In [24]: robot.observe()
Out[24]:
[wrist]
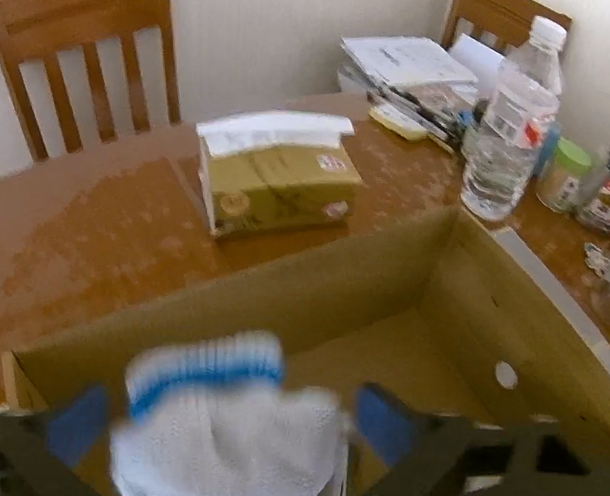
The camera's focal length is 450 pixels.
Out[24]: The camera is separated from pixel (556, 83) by 13.8in.
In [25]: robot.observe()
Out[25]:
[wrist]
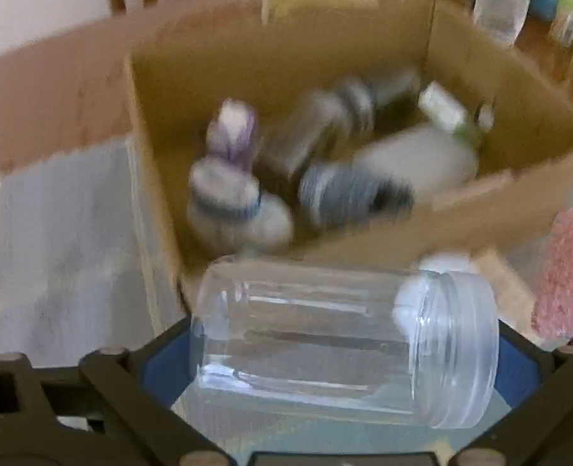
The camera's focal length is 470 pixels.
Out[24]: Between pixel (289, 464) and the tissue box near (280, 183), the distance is 10.9in.
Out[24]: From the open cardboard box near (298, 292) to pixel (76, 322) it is 7.2in.
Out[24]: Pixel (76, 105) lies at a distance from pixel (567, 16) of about 46.9in.
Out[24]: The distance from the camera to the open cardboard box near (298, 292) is 10.2in.
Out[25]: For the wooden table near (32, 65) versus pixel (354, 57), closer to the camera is pixel (354, 57).
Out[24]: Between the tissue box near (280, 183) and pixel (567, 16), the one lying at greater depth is pixel (567, 16).
